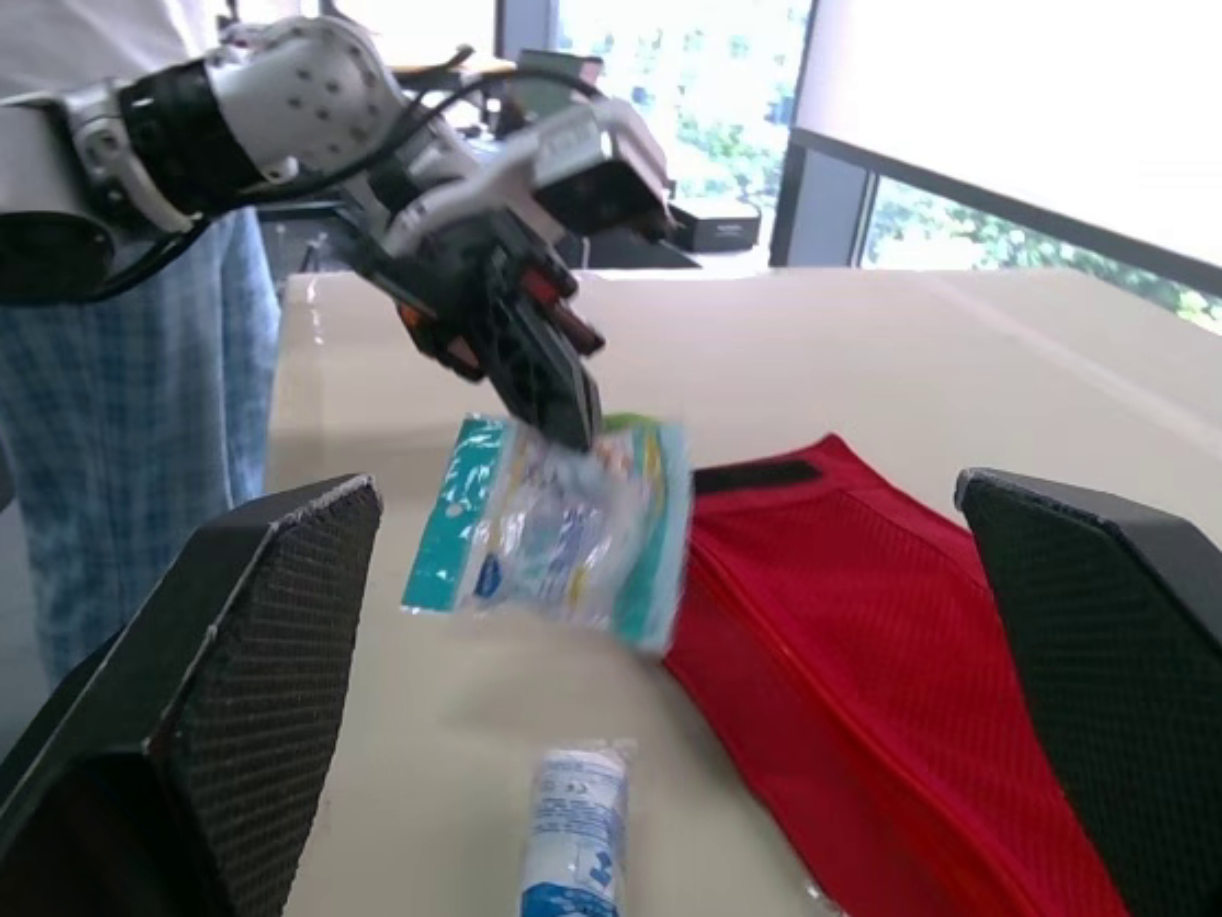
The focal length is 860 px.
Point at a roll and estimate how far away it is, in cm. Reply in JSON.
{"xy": [573, 863], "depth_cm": 22.8}
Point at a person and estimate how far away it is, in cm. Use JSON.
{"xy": [117, 435], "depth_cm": 75.6}
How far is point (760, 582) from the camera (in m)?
0.366
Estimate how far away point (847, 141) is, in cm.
137.7
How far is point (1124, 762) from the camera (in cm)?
7.2
